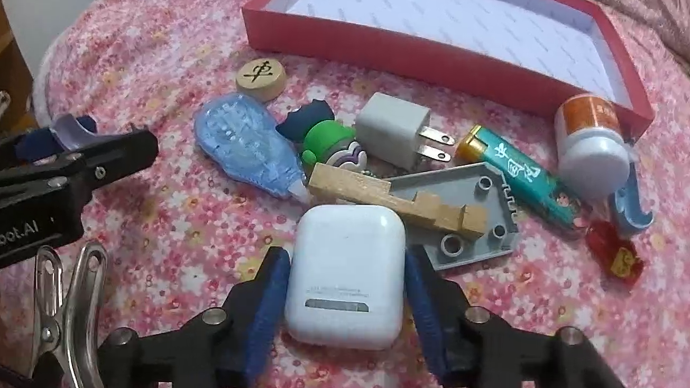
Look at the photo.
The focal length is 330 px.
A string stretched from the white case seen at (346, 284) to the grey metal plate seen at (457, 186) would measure 7 centimetres.
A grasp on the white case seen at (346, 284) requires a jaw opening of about 4 centimetres.
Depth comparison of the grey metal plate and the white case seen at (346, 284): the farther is the grey metal plate.
